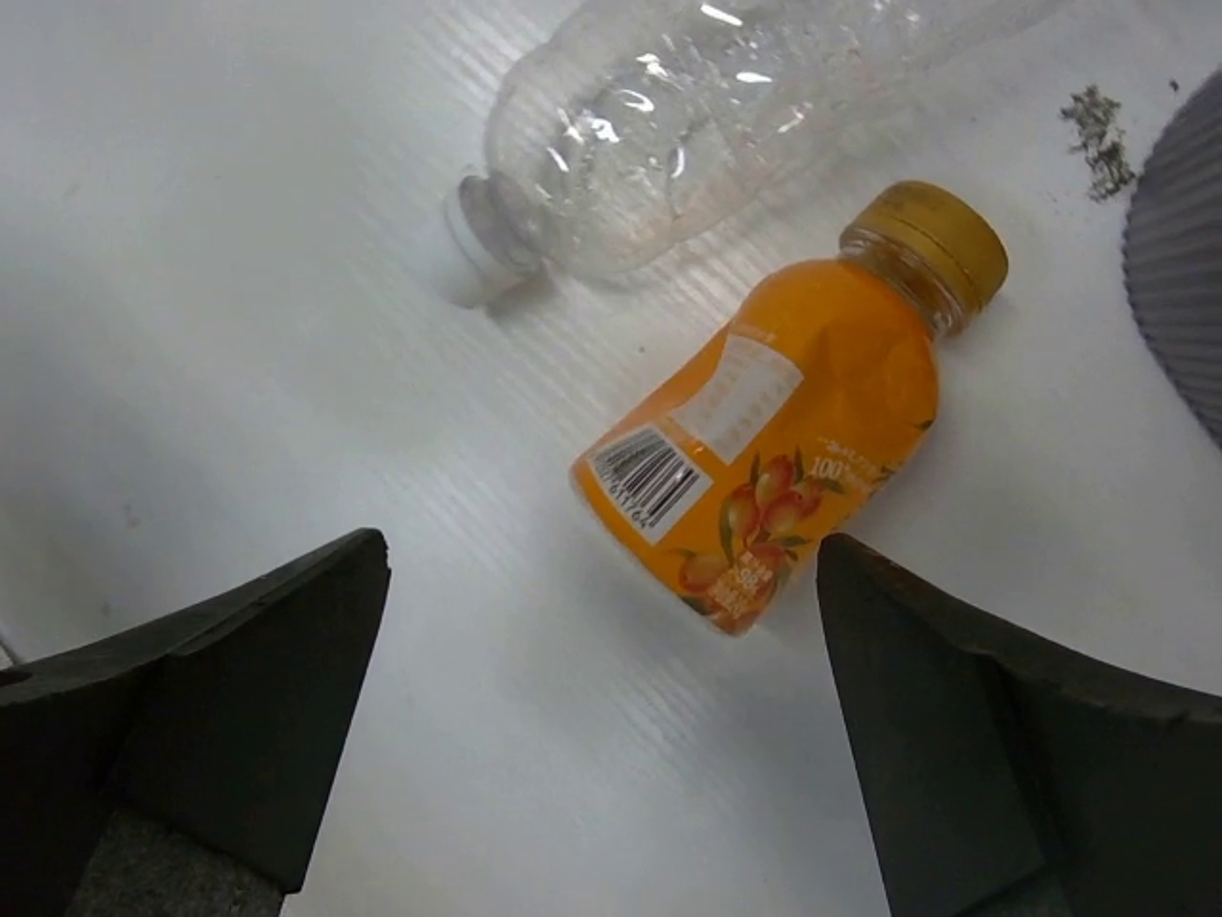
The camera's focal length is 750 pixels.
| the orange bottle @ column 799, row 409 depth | 6.7 inches. |
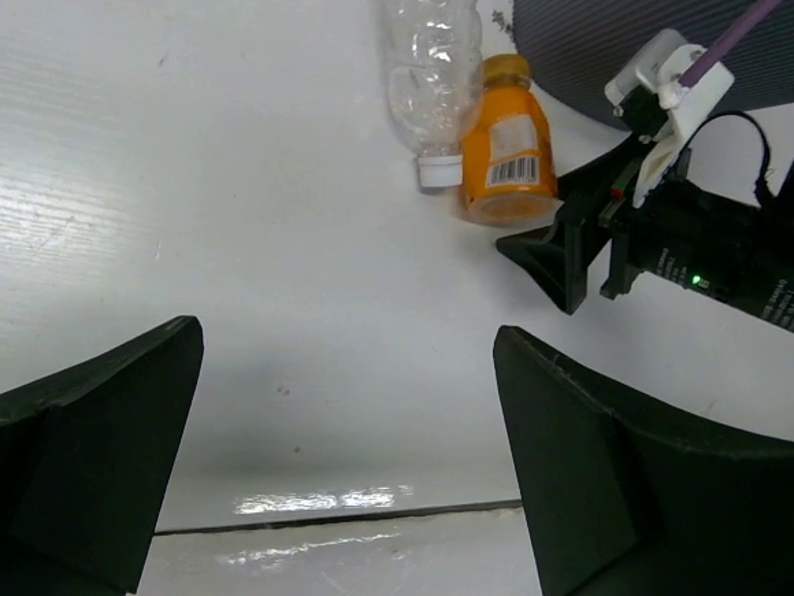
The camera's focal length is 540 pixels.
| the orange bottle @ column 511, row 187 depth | 14.1 inches. |
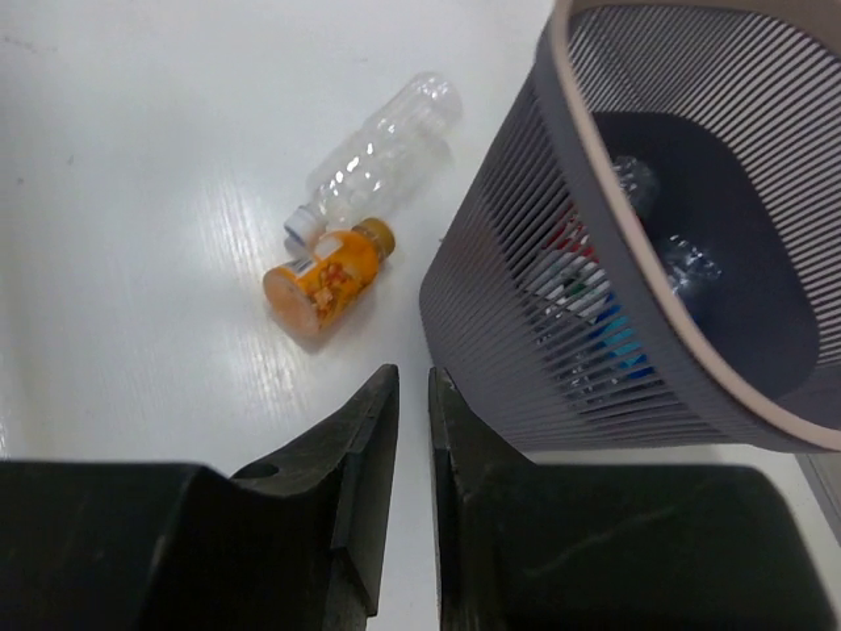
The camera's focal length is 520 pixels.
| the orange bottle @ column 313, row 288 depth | 15.4 inches. |
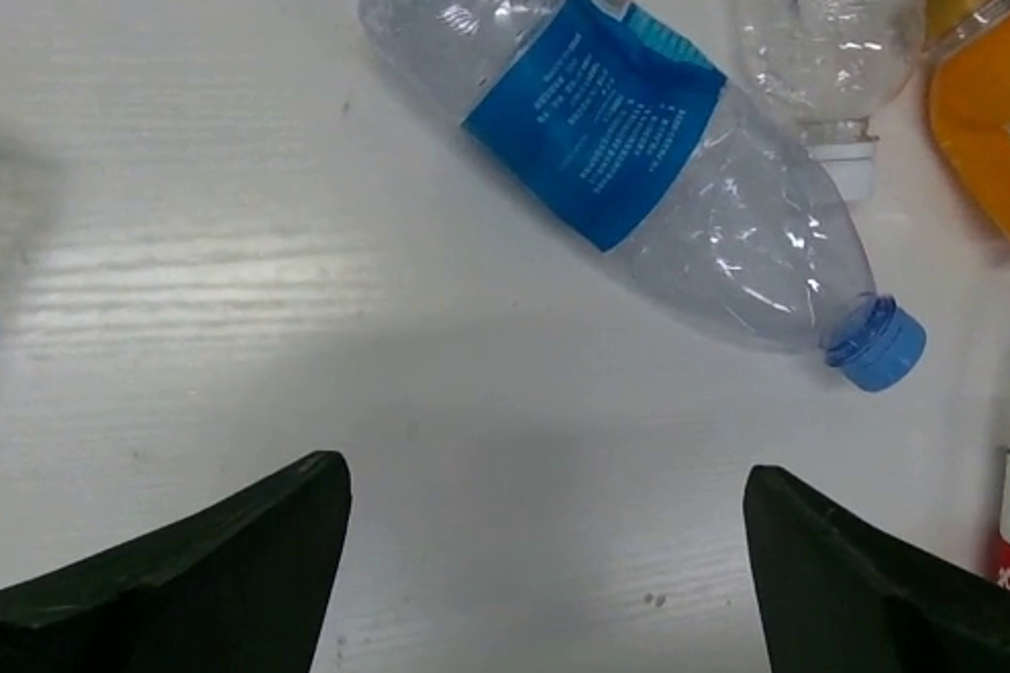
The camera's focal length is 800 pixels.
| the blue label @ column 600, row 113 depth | 9.5 inches. |
